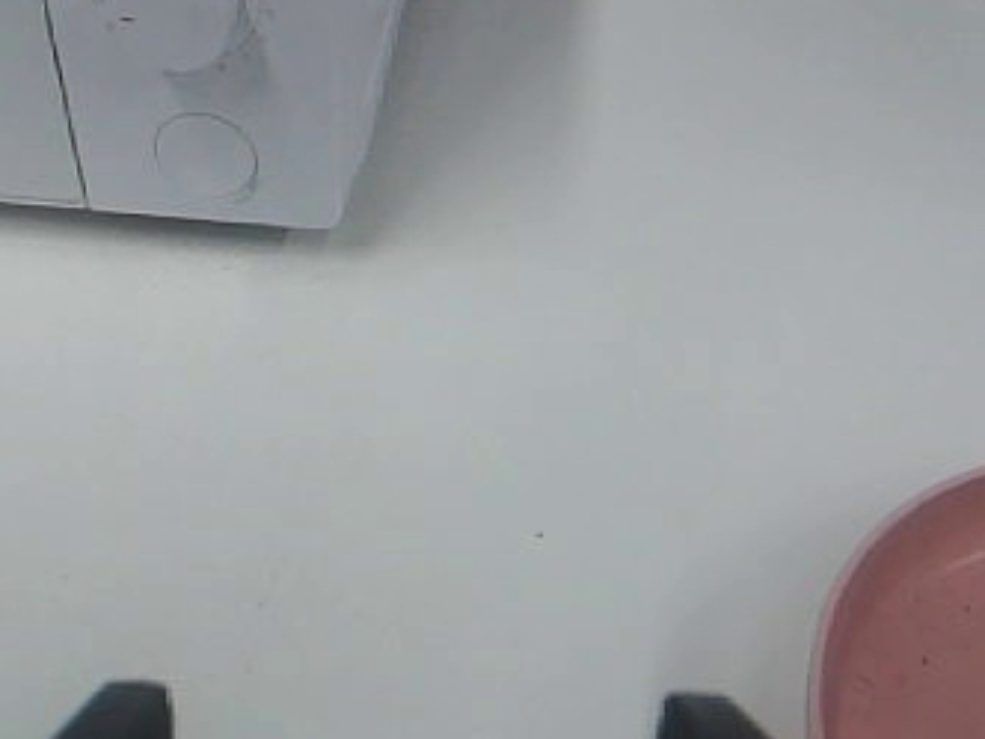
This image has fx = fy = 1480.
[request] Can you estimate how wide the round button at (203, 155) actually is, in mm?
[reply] about 33 mm
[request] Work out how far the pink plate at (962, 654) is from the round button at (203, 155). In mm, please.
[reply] about 285 mm
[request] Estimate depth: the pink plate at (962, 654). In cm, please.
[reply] about 41.3 cm
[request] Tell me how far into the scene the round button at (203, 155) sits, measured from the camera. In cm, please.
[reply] about 50.0 cm
